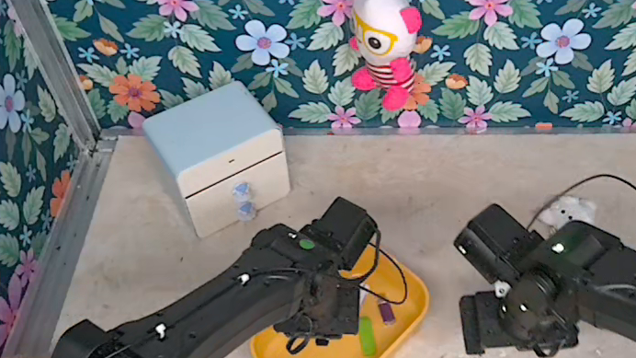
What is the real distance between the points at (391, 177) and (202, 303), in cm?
65.7
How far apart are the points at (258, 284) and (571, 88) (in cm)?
80.4
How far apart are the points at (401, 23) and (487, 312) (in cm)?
44.8
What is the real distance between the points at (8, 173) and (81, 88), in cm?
22.2
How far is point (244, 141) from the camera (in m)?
1.00
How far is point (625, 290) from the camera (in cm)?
55.2
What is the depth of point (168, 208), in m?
1.12
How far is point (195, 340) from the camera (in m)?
0.51
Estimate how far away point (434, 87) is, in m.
1.20
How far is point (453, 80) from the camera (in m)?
1.19
